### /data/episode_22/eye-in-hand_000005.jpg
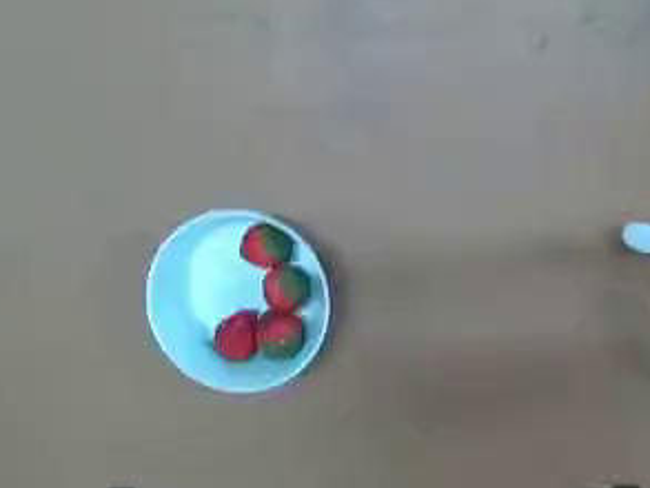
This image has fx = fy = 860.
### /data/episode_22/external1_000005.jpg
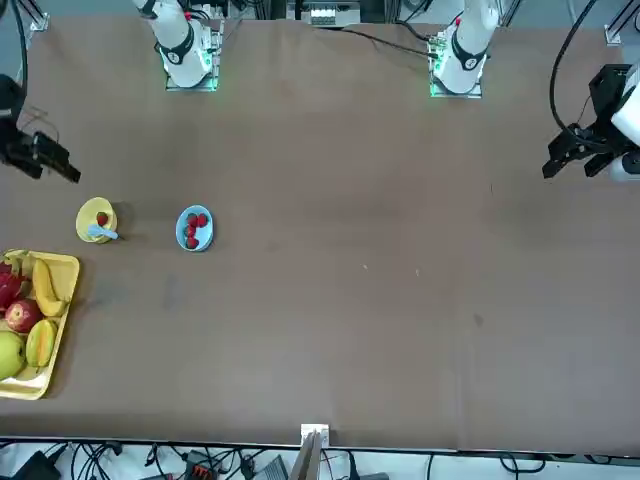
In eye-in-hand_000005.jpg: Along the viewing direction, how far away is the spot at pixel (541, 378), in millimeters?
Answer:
584
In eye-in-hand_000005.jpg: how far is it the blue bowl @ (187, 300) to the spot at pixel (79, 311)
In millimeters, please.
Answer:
89
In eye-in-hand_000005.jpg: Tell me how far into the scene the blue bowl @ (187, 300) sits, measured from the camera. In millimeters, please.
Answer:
597
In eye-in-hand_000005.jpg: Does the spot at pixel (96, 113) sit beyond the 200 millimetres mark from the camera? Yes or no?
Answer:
Yes
